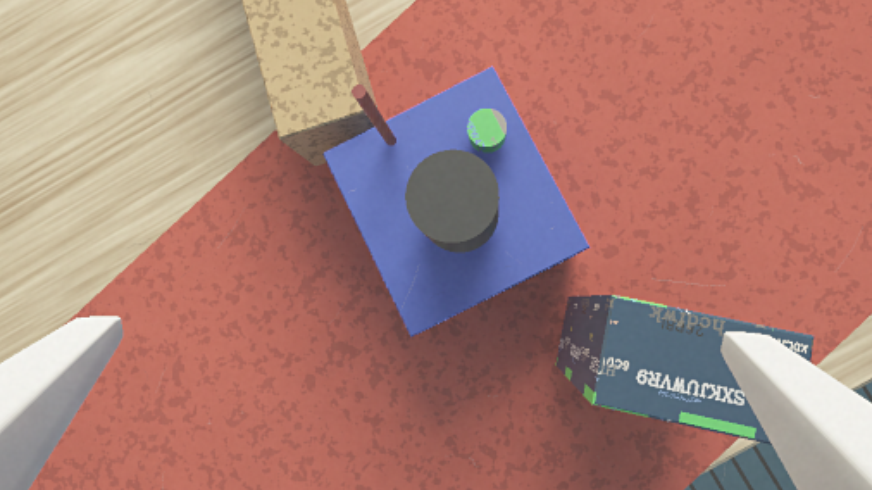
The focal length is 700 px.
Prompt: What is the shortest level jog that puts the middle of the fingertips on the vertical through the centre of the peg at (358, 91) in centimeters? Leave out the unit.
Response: 8

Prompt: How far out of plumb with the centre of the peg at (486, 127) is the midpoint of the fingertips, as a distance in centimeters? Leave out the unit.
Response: 7

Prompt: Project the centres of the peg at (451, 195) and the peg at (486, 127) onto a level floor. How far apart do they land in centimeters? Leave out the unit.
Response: 3

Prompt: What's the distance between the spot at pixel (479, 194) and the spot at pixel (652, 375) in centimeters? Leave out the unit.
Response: 8

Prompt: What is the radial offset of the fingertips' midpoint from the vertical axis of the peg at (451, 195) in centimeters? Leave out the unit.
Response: 4

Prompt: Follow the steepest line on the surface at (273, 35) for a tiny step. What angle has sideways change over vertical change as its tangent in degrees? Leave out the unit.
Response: 90

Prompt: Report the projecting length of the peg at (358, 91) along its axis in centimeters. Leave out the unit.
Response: 7

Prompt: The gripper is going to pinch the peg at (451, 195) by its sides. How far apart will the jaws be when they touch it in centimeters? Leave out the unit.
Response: 3

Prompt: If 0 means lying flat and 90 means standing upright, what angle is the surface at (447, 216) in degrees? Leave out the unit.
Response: 0

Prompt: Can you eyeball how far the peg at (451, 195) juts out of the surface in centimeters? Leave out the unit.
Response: 5

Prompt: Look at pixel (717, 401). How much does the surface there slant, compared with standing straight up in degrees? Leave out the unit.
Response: 90

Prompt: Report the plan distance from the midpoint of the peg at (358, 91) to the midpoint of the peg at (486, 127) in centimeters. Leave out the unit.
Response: 4

